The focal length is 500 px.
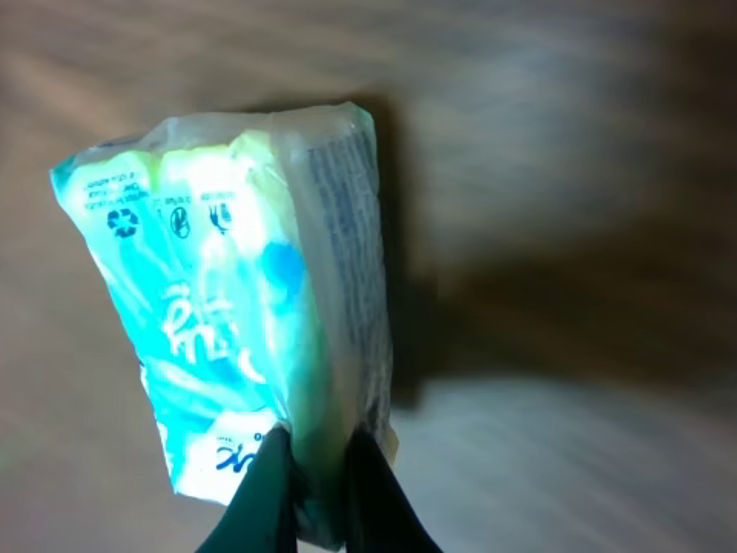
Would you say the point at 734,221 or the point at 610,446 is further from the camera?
the point at 610,446

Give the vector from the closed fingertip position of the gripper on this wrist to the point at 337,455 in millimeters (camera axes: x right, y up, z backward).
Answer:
(2, 6, 15)

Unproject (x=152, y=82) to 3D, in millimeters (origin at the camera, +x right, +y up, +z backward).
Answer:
(-48, 43, -107)

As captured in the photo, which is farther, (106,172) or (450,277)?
(450,277)

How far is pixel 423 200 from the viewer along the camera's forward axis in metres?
0.092

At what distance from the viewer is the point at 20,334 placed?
0.177 metres

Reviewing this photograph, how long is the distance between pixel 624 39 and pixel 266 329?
65 mm

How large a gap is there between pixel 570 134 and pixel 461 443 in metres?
0.067

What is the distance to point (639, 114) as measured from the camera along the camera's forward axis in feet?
0.241

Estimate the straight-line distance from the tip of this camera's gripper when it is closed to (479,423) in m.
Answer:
0.032

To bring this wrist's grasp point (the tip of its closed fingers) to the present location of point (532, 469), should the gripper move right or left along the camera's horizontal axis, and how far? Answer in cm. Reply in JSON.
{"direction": "right", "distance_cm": 4.0}

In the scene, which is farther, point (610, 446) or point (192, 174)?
point (610, 446)

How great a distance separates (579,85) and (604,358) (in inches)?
1.82

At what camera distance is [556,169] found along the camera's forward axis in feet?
0.265

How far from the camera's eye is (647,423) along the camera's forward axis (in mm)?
91

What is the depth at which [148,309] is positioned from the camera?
3.33 inches

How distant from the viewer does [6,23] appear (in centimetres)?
11.9

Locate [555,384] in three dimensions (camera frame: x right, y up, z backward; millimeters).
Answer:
(35, -20, -96)

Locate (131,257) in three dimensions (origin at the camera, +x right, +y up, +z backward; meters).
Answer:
(-0.040, 0.003, -0.081)

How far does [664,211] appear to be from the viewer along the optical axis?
0.253 ft

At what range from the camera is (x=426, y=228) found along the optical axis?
0.308ft

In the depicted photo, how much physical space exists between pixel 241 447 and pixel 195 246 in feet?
0.133

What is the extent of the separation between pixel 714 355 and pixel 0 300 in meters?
0.212

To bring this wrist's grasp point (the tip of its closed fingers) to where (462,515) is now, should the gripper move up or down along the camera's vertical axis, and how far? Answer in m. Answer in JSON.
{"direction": "down", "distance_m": 0.022}

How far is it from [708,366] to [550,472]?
37mm
